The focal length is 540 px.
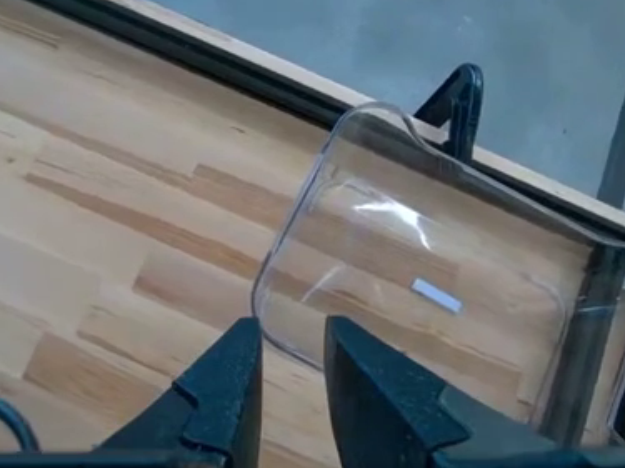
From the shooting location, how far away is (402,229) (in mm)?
451

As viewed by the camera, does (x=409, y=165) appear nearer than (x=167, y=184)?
No

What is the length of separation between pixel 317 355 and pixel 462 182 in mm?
186

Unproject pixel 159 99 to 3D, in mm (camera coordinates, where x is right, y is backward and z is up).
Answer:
(-127, -434, 112)

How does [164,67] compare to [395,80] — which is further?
[395,80]

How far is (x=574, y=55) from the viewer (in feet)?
5.272

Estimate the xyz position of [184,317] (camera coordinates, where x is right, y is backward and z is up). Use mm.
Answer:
(-98, -399, -63)

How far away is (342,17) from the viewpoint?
4.871 ft

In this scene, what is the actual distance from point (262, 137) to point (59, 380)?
0.246 m

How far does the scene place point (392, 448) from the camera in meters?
0.071

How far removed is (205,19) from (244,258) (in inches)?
45.79

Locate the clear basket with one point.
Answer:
(455, 293)

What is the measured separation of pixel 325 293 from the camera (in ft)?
1.397

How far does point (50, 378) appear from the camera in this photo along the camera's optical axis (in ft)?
1.209

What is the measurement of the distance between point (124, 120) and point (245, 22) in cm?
110.2

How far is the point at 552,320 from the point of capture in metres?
0.460

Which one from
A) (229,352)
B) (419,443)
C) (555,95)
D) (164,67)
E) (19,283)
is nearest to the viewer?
(419,443)

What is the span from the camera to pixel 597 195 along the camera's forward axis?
1.510 meters
